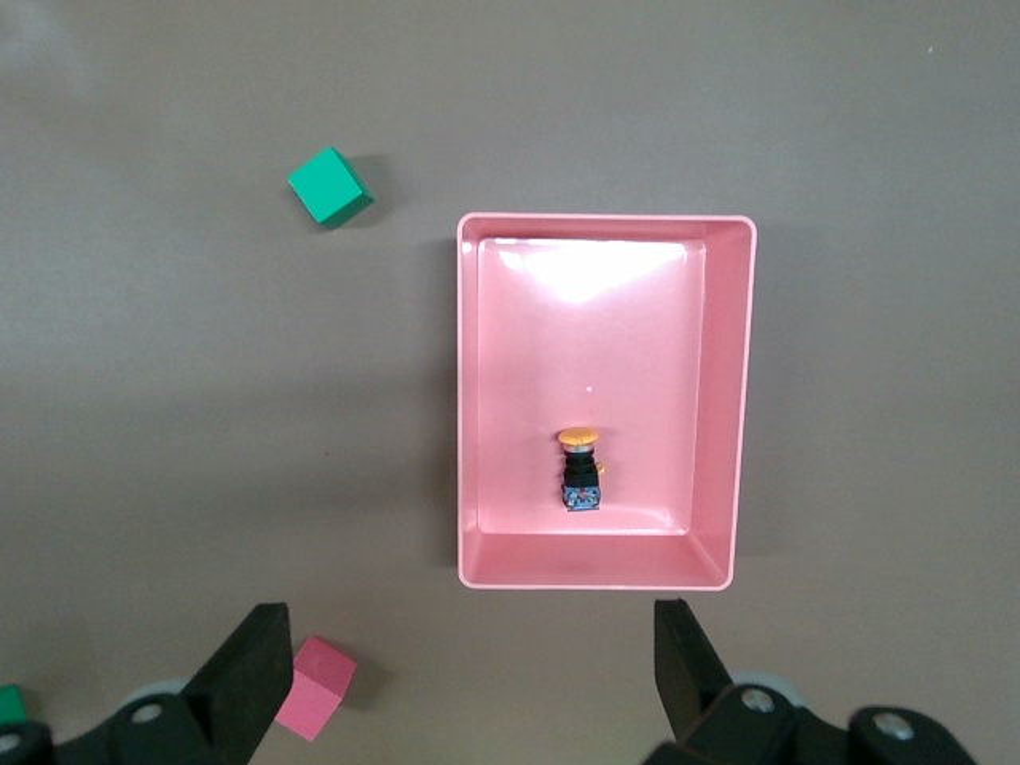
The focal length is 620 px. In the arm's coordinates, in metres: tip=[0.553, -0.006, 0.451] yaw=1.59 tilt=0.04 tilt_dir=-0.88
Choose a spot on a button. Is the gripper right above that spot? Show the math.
Button: pixel (582, 469)
Where the gripper would land: (513, 380)
Error right in the picture: about 0.066 m
Error up in the picture: about -0.082 m
Picture right, in the arm's axes = (cos(yaw), sin(yaw)) = (cos(1.59), sin(1.59)) = (-0.019, 1.000)
Picture up, in the arm's axes = (-sin(yaw), cos(yaw)) = (-1.000, -0.019)
Move = error right * picture right + error up * picture up = 0.066 * (-0.019, 1.000) + (-0.082) * (-1.000, -0.019) = (0.081, 0.068) m
New position = tip + move = (0.553, -0.006) + (0.081, 0.068) = (0.634, 0.062) m
Length of the move = sqrt(0.081^2 + 0.068^2) = 0.106 m
Lined up (within 0.02 m)? 0.106 >= 0.02, so no
